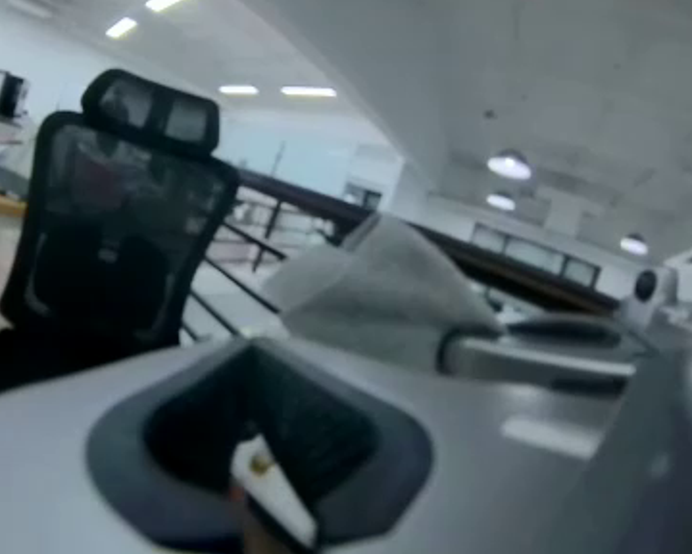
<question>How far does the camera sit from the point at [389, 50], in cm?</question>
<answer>249.0 centimeters</answer>
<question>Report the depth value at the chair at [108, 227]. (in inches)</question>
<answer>19.2 inches</answer>
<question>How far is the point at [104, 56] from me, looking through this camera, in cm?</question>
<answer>288.4 centimeters</answer>
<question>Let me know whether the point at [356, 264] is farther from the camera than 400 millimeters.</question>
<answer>No</answer>
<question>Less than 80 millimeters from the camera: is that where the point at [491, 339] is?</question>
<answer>No</answer>
